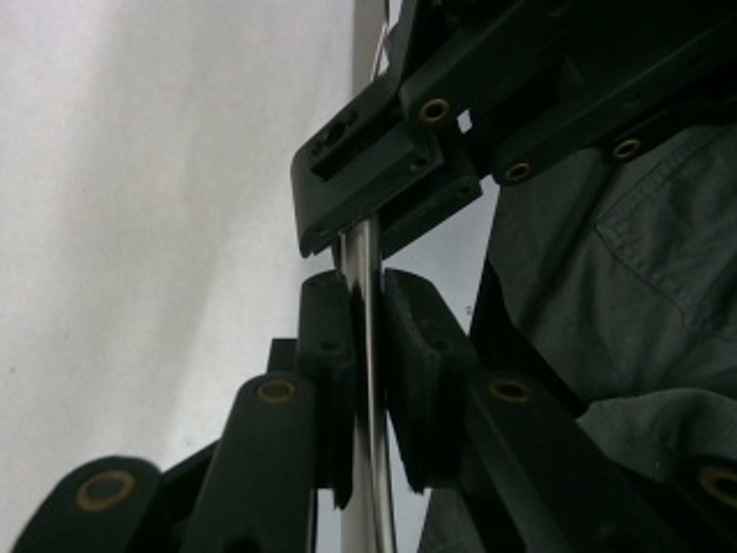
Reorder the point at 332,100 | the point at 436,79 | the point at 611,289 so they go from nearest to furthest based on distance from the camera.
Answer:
the point at 436,79
the point at 332,100
the point at 611,289

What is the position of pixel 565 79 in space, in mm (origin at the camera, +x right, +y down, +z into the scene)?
(38, -38, 101)

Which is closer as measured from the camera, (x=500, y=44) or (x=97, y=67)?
(x=500, y=44)

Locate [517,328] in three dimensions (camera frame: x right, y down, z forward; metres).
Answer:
(0.075, 0.026, 0.261)

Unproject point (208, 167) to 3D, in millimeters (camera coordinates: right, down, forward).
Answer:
(-51, -35, 155)

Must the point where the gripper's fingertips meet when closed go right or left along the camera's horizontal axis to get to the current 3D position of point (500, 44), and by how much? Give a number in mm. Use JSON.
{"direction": "right", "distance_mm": 22}

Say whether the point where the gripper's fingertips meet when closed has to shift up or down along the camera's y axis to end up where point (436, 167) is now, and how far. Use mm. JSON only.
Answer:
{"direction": "up", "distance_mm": 27}

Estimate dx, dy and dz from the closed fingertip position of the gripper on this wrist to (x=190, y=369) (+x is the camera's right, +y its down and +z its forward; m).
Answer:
(-0.056, 0.023, 0.041)

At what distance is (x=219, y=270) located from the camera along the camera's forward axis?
0.513ft

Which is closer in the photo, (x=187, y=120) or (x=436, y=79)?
(x=436, y=79)

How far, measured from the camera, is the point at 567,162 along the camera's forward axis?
0.27 metres

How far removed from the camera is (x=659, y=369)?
0.25 m

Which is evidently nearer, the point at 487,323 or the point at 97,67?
the point at 97,67

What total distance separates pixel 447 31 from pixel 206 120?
0.10 m

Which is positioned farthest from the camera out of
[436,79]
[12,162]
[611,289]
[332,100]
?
[611,289]

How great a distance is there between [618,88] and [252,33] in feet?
0.37

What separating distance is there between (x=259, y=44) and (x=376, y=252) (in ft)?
0.34

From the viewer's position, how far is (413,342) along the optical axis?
7.5 cm

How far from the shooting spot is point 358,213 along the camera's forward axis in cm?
9.1

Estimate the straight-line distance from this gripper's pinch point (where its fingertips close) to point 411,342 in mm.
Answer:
38

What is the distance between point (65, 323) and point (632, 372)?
0.24m

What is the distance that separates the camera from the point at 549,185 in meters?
0.27

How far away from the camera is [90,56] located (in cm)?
14.3

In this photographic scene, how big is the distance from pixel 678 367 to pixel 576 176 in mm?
105

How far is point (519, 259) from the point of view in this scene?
0.26 m

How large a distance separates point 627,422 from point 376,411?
0.625 feet

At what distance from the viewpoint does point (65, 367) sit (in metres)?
0.14
